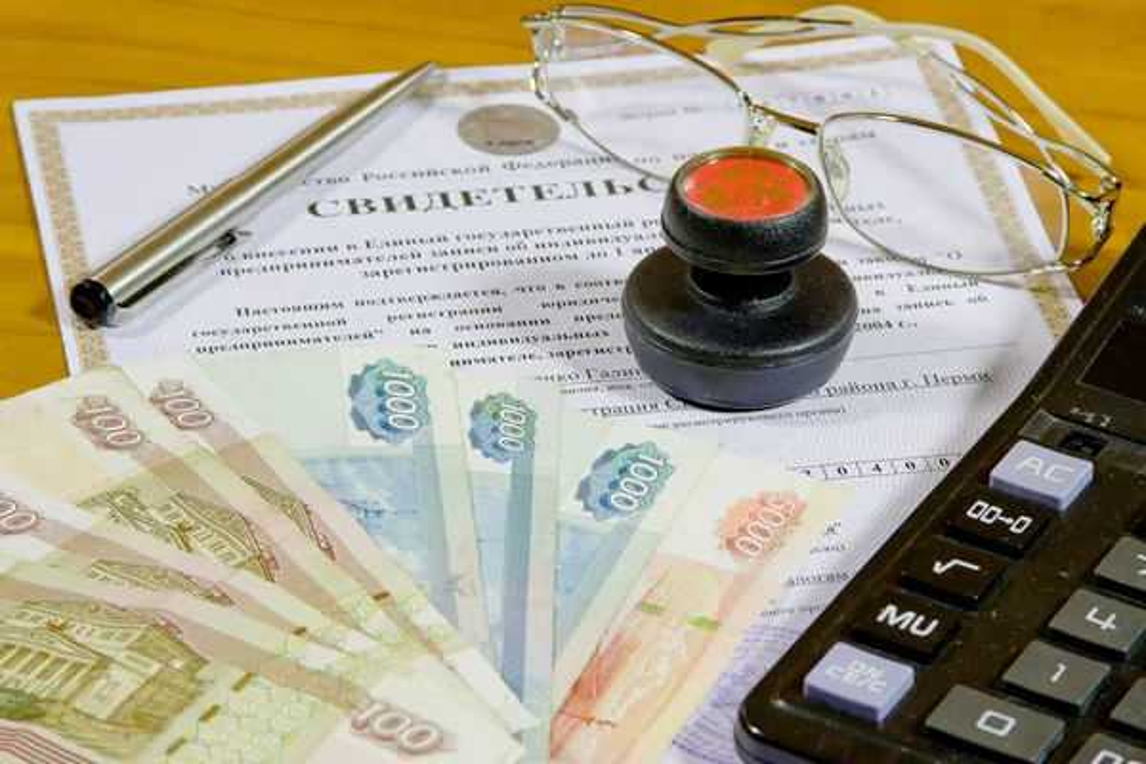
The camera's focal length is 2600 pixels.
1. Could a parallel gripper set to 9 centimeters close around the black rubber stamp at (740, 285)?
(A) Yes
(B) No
A
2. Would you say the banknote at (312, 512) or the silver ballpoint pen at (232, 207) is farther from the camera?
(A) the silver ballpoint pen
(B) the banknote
A
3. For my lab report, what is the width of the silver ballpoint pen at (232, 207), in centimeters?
1.1 centimeters.
